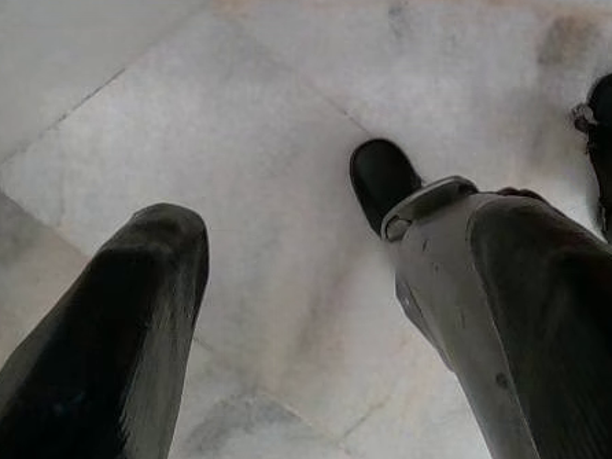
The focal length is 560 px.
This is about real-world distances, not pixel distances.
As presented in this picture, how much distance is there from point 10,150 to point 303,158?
34.3 cm

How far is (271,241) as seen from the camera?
0.66 meters

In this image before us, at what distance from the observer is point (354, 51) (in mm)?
612

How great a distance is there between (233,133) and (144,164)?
4.32 inches

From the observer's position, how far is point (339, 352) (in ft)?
2.23

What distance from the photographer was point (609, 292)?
2.65 inches

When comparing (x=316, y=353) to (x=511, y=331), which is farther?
(x=316, y=353)

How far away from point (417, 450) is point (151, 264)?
27.62 inches

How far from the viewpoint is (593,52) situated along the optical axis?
610 millimetres

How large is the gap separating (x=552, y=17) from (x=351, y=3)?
22.3 centimetres

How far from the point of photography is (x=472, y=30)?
60.7cm

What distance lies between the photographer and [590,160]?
0.63 metres

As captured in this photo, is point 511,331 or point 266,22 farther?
point 266,22

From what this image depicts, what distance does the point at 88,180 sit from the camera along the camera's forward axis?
0.65 meters

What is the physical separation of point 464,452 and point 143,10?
649 mm

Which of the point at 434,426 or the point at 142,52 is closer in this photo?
the point at 142,52

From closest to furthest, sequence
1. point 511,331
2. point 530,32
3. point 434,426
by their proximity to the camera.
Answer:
point 511,331 < point 530,32 < point 434,426

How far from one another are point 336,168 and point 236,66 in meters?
0.16

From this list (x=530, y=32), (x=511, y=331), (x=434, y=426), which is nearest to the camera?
(x=511, y=331)

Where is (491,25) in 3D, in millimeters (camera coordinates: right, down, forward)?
(207, -227, 605)

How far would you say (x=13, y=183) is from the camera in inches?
25.58

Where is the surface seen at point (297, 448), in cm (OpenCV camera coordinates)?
(-1.1, 27.2, 70.8)

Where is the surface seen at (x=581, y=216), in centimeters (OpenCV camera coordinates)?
(32.1, -1.5, 64.8)
